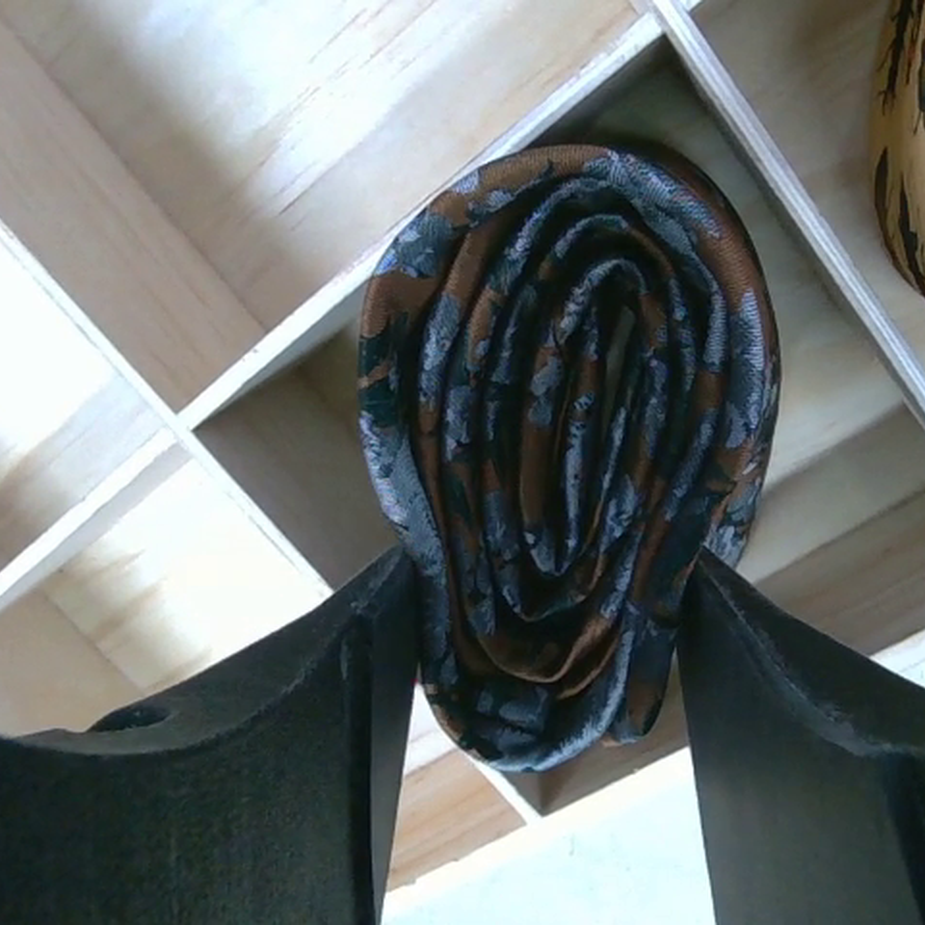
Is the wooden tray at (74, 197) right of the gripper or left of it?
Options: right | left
left
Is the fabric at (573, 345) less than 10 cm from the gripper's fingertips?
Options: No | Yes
Yes
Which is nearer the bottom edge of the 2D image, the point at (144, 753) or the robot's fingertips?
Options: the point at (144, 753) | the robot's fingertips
the point at (144, 753)
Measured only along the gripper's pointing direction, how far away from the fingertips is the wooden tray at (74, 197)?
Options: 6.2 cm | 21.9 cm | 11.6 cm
6.2 cm
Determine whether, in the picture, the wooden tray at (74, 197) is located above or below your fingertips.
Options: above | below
above
